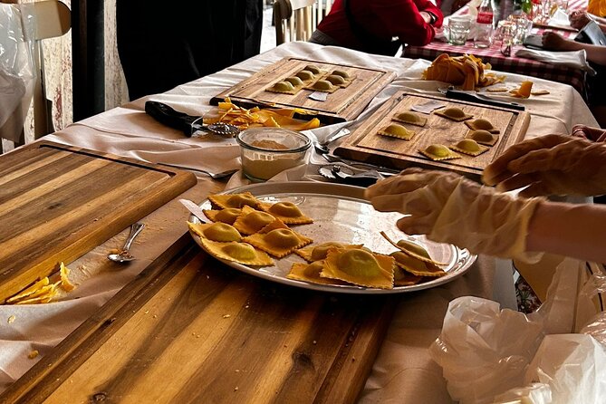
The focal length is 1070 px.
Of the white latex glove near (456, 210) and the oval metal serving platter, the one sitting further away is the oval metal serving platter.
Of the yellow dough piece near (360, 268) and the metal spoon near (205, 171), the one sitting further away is the metal spoon.
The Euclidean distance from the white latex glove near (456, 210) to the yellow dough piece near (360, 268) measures 0.14 metres.
